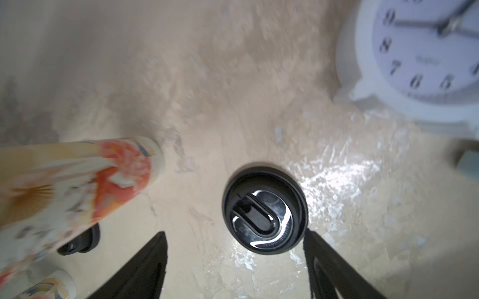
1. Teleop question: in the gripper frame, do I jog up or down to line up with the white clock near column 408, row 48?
up
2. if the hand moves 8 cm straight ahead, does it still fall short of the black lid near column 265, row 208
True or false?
false
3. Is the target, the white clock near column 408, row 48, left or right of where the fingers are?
right
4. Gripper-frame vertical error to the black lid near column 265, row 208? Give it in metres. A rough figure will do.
down: 0.03 m
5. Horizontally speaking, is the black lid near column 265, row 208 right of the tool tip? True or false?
true
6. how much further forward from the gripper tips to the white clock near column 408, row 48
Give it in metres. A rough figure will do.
approx. 0.06 m
